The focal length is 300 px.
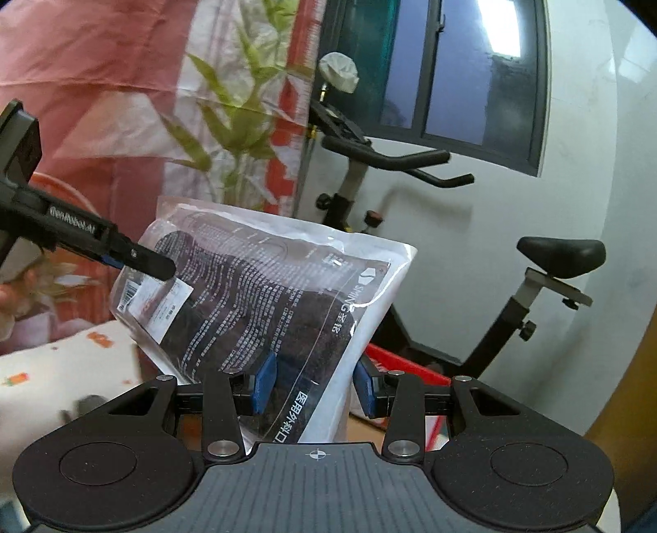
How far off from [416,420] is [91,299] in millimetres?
605

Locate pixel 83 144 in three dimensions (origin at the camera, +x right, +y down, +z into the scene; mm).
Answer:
(-380, -234, 358)

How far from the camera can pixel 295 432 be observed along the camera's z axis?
128 mm

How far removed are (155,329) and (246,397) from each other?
0.122 m

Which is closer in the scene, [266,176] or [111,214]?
[111,214]

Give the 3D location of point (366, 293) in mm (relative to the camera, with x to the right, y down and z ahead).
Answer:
(23, 3, 136)

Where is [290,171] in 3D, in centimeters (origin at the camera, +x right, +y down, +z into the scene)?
(-6.4, -31.3, 79.3)

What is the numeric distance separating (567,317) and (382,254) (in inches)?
41.28

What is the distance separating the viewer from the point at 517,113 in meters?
0.837

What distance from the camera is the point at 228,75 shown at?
519 mm

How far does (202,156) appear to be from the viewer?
56.7cm

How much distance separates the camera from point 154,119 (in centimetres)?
44.4

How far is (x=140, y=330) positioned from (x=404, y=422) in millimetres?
185

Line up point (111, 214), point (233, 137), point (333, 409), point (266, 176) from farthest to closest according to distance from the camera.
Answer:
point (266, 176), point (233, 137), point (111, 214), point (333, 409)

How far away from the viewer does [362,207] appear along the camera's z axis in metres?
1.168

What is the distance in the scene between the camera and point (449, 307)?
1.029m

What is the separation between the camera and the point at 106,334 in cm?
47.8

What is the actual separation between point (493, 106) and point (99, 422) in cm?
133.8

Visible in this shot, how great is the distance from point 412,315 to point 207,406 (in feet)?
3.681

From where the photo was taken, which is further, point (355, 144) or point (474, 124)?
point (474, 124)

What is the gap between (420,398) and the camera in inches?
3.09

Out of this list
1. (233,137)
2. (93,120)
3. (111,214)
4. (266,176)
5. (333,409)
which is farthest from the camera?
(266,176)

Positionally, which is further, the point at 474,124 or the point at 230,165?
the point at 474,124
